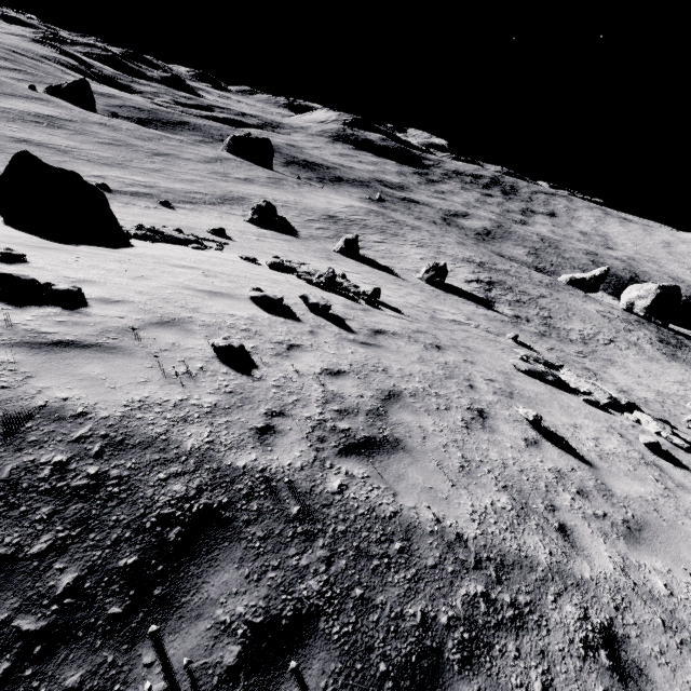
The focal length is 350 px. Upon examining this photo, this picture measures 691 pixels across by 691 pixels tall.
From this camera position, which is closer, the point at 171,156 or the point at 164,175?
the point at 164,175

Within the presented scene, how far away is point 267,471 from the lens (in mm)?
3625

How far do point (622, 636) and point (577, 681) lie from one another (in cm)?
89

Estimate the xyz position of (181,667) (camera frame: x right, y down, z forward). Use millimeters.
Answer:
(-1104, 2175, 2332)

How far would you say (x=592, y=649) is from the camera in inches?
130

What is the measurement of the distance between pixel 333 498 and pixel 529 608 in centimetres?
223

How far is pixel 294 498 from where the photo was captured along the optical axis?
350cm

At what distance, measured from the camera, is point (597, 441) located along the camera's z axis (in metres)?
7.90

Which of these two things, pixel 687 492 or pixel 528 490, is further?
pixel 687 492

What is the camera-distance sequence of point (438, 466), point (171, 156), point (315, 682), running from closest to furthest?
point (315, 682) → point (438, 466) → point (171, 156)

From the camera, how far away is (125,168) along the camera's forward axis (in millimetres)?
46094

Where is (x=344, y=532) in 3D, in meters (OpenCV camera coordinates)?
(-0.01, 1.85, 3.41)

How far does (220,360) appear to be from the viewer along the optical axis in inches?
211

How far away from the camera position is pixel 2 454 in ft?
9.62

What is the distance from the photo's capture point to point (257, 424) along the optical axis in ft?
13.9

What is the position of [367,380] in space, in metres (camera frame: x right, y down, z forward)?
(0.42, 0.67, 6.59)

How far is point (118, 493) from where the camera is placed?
9.83ft

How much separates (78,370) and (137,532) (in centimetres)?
217

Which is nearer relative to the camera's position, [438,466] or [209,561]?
[209,561]

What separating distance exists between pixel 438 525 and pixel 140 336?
4.84 meters

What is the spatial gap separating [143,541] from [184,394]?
1.77 m

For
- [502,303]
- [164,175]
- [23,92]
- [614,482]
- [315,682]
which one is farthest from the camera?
[23,92]

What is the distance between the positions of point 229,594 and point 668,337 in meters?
59.6
